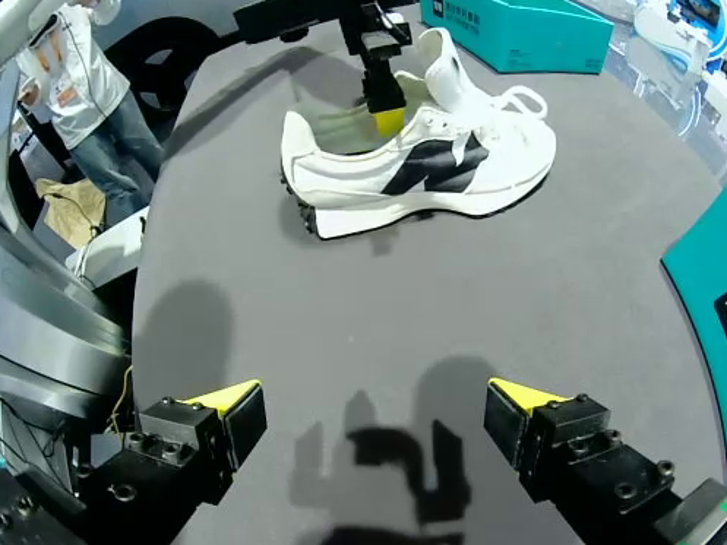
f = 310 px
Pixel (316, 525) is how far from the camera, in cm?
18.2
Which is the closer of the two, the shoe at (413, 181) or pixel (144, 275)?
shoe at (413, 181)
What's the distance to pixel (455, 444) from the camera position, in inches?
7.9
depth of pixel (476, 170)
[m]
0.259
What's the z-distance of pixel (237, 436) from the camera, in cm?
8.6
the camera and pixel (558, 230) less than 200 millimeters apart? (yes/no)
no
